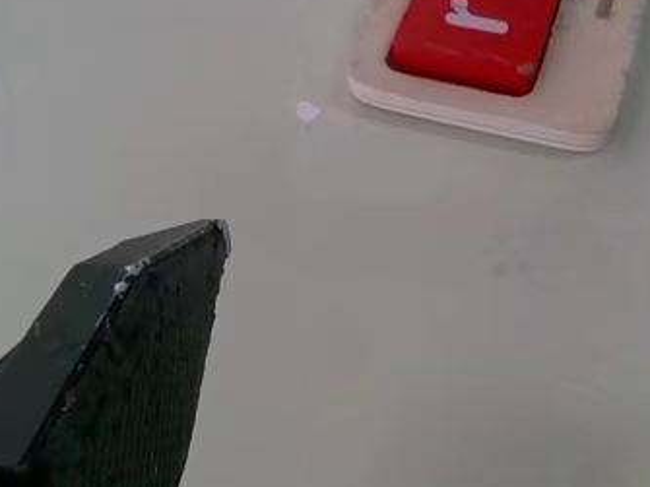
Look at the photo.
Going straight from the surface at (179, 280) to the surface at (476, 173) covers 3.3 inches.
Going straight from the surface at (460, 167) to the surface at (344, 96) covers 1.2 inches.
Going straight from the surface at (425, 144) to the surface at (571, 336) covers 2.0 inches.
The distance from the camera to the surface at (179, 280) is 3.5 inches.
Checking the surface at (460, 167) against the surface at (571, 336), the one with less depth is the surface at (571, 336).
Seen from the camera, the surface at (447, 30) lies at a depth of 6.3 inches.
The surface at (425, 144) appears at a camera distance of 6.3 inches.
